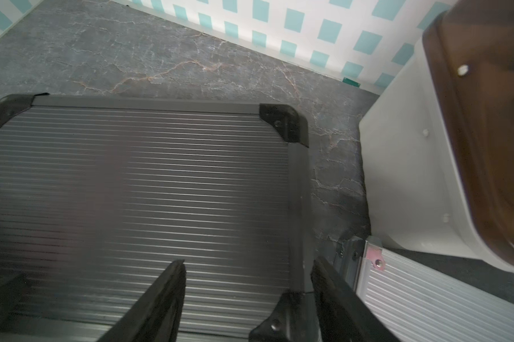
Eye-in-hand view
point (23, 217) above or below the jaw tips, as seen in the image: above
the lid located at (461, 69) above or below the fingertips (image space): above
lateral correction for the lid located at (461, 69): right
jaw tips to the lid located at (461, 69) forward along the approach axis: 86 mm
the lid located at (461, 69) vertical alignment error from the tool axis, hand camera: 84 mm up
